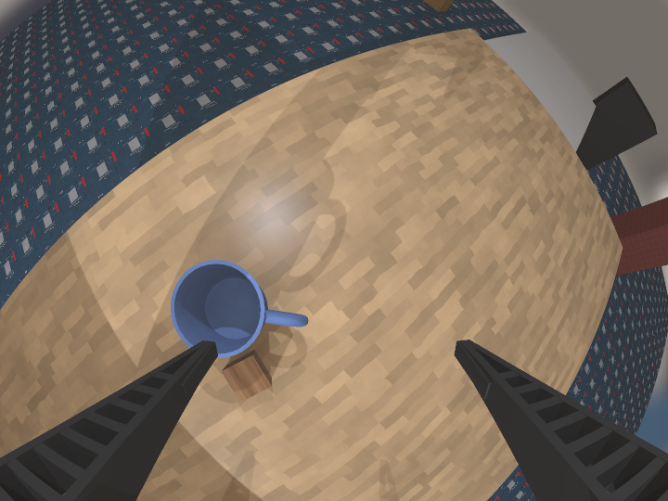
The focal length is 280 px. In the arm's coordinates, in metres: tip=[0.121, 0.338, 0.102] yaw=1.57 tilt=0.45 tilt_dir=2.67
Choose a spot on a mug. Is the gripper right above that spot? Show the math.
Mug: pixel (224, 307)
Going straight down, the gripper lands at: (295, 323)
Gap right in the image ≈ -0.075 m
Gap up in the image ≈ 0.015 m
Image right, in the arm's axes = (cos(yaw), sin(yaw)) = (cos(1.57), sin(1.57)) = (0.001, 1.000)
Image up, in the arm's axes = (-sin(yaw), cos(yaw)) = (-1.000, 0.001)
Move = gap right * image right + gap up * image up = -0.075 * (0.001, 1.000) + 0.015 * (-1.000, 0.001) = (-0.015, -0.075) m
New position = tip + move = (0.121, 0.338) + (-0.015, -0.075) = (0.106, 0.263) m
Length of the move = sqrt((-0.015)^2 + (-0.075)^2) = 0.076 m
Lined up (within 0.02 m)? 0.076 >= 0.02, so no
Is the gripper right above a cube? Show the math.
Cube: pixel (247, 376)
Going straight down, the gripper lands at: (295, 323)
Gap right in the image ≈ -0.048 m
Gap up in the image ≈ -0.049 m
Image right, in the arm's axes = (cos(yaw), sin(yaw)) = (cos(1.57), sin(1.57)) = (0.001, 1.000)
Image up, in the arm's axes = (-sin(yaw), cos(yaw)) = (-1.000, 0.001)
Move = gap right * image right + gap up * image up = -0.048 * (0.001, 1.000) + (-0.049) * (-1.000, 0.001) = (0.049, -0.048) m
New position = tip + move = (0.121, 0.338) + (0.049, -0.048) = (0.170, 0.290) m
Length of the move = sqrt(0.049^2 + (-0.048)^2) = 0.069 m
Lined up (within 0.02 m)? 0.069 >= 0.02, so no
